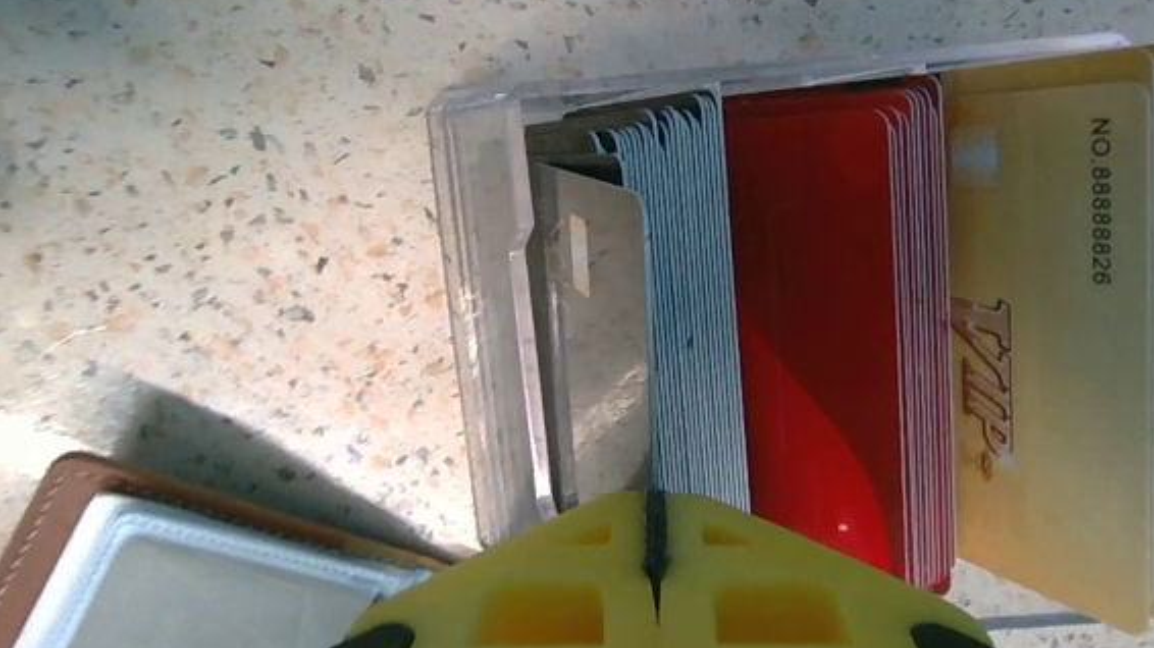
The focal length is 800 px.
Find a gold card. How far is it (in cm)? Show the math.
Location: (1048, 217)
Edge pixels: (956, 340), (1151, 341)
Size in pixels = √((1151 − 956)² + (341 − 340)²) = 195 px
True size ≈ 3.0 cm
Distance = focal length × true size / size in pixels = 800 × 3.0 / 195 = 12.3 cm
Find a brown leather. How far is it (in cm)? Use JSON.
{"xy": [76, 477], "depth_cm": 15.4}
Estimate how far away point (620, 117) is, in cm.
12.6
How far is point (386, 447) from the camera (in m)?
0.181
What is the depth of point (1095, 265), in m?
0.117
